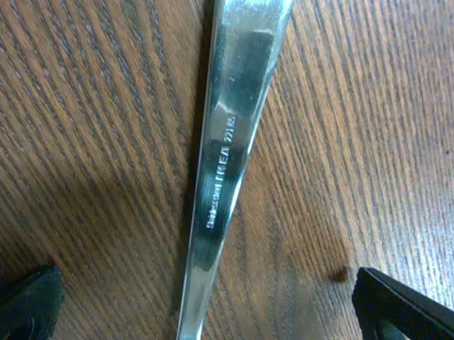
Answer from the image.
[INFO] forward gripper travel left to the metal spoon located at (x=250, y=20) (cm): 1
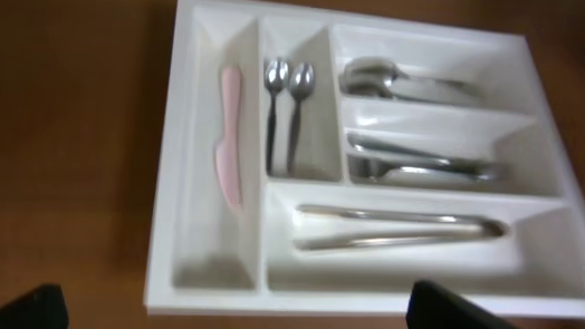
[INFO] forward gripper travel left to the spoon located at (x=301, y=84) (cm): 36
